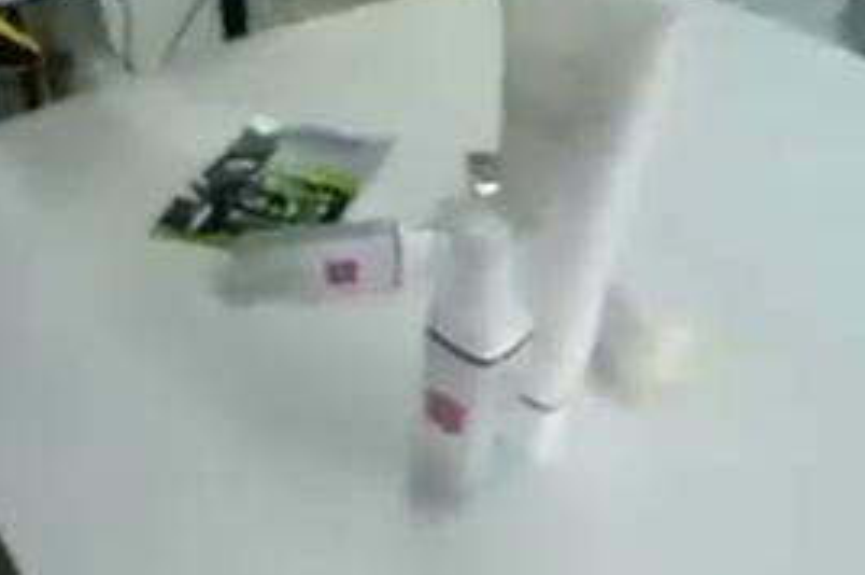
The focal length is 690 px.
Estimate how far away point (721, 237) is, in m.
0.398
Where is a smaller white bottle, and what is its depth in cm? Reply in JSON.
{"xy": [476, 334], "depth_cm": 20.2}
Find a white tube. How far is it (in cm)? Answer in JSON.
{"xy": [585, 27], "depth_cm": 17.2}
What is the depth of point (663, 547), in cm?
23.8
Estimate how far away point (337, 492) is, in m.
0.268
